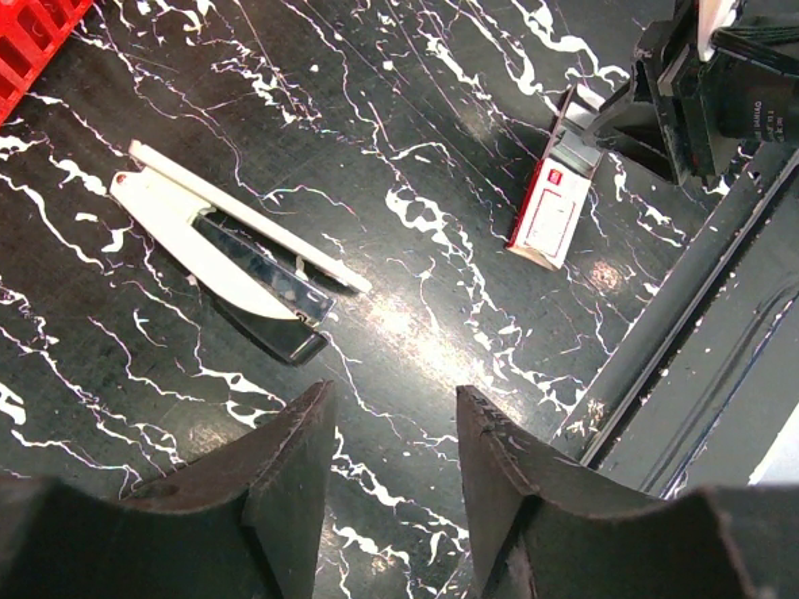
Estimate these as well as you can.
Projected onto the approach axis, the distance from the fingertips to the stapler at pixel column 223, row 256 comes to 139 millimeters.
Measured left/right from the fingertips, the stapler at pixel column 223, row 256 sits 98 millimeters to the left.
